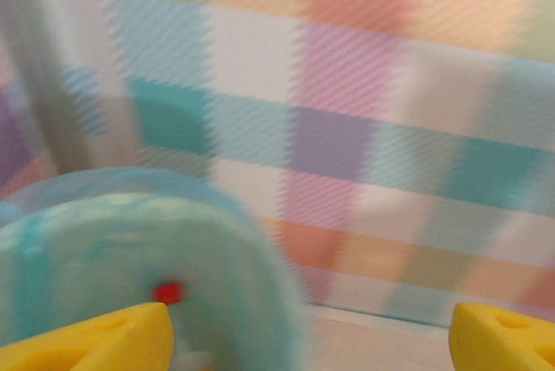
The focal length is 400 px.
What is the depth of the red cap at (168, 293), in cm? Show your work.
True size ≈ 3.1 cm
Edge pixels: (152, 293), (182, 293)
Size in the image = 182 - 152 = 30 px
Distance from the camera = focal length * true size / size in the image = 400 * 3.1 / 30 = 41.3 cm
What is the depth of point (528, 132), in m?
0.389
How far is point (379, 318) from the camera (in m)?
0.625
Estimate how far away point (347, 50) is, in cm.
35.9
